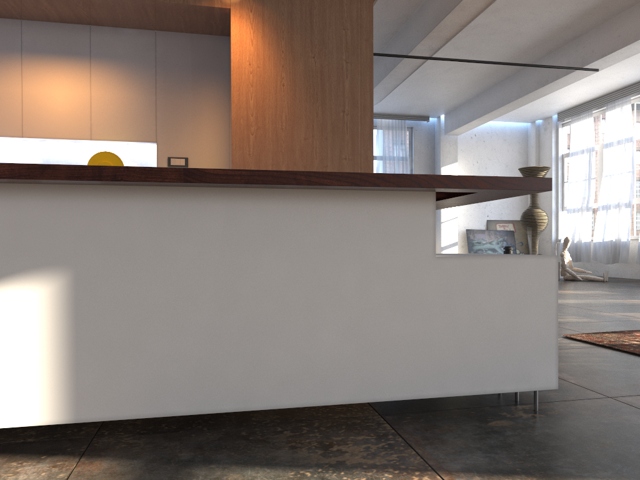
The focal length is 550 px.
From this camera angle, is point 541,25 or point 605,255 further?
point 605,255

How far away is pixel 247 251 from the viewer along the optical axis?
6.53ft

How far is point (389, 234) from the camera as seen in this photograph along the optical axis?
2109mm

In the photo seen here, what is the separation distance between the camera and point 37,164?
1722 millimetres

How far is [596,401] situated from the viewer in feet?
8.13

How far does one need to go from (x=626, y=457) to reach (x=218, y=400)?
54.8 inches

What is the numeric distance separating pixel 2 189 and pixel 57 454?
2.97 feet

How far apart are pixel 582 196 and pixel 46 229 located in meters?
12.8

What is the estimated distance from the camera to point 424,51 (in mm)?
7932

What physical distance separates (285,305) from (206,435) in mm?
571

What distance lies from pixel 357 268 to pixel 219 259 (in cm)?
51

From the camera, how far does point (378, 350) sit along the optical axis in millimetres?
2104

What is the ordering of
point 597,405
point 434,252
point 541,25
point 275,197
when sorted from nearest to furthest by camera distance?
point 275,197 → point 434,252 → point 597,405 → point 541,25

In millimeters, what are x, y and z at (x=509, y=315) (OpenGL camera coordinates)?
(669, -254, -2228)

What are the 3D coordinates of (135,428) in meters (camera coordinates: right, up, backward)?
(-0.80, -0.68, -2.14)

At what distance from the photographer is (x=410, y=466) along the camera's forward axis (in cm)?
176

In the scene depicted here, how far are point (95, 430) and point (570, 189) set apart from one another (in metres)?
13.0

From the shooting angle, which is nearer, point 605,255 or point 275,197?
point 275,197

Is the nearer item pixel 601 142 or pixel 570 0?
pixel 570 0

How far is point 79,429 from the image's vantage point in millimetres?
2131

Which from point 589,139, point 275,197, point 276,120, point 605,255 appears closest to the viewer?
point 275,197

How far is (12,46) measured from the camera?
13.8ft

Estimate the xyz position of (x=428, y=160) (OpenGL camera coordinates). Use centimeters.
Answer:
(219, 235, -1428)
